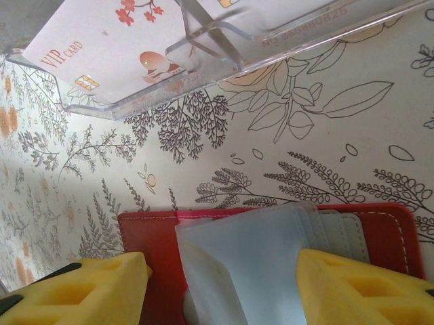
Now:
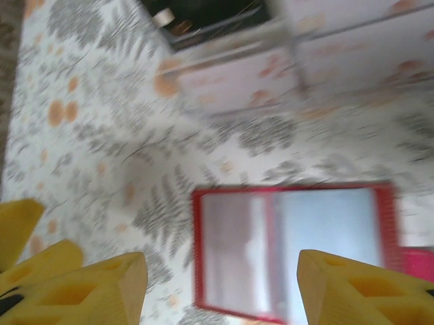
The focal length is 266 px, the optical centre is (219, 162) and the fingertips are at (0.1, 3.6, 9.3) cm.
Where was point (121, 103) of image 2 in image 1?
[44, 102]
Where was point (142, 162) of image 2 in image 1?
[73, 177]
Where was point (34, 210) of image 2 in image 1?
out of view
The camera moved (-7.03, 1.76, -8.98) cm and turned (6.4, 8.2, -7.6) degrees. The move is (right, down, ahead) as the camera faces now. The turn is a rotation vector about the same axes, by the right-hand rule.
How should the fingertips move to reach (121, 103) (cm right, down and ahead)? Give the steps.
In image 1: (44, 102)
Lens distortion: small
With the camera's turn undone = (44, 102) rotated by (-6.4, -8.2, 7.6) degrees = (-2, 101)
Parallax in x = -2 - 121 = -123 px
Pixels from centre = -2 - 219 = -221 px
Depth = (focal length · move right - pixels from centre · move ahead) / parallax = (266 · (-7.03) - (-221) · (-8.98)) / (-123) = (-1869.98 - 1984.58) / (-123) = -3854.56 / (-123) = 31.3 cm
Right of the camera = (x - centre x) · depth / focal length = (121 - 219) · 31.3 / 266 = -11.5 cm
Down from the camera = (y - centre y) · depth / focal length = (103 - 162) · 31.3 / 266 = -6.9 cm
From the fingertips = (right, down, depth) - fingertips = (-11.5, -6.9, 31.3) - (0.1, 3.6, 9.3) = (-11.6, -10.5, 22.0) cm
Between the fingers? no
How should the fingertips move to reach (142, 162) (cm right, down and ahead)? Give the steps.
In image 1: (73, 177)
Lens distortion: small
With the camera's turn undone = (73, 177) rotated by (-6.4, -8.2, 7.6) degrees = (14, 186)
Parallax in x = 14 - 142 = -128 px
Pixels from centre = 14 - 219 = -205 px
Depth = (focal length · move right - pixels from centre · move ahead) / parallax = (266 · (-7.03) - (-205) · (-8.98)) / (-128) = (-1869.98 - 1840.9) / (-128) = -3710.88 / (-128) = 29.0 cm
Right of the camera = (x - centre x) · depth / focal length = (142 - 219) · 29.0 / 266 = -8.4 cm
Down from the camera = (y - centre y) · depth / focal length = (162 - 162) · 29.0 / 266 = 0.0 cm
From the fingertips = (right, down, depth) - fingertips = (-8.4, 0.0, 29.0) - (0.1, 3.6, 9.3) = (-8.5, -3.6, 19.7) cm
Between the fingers? no
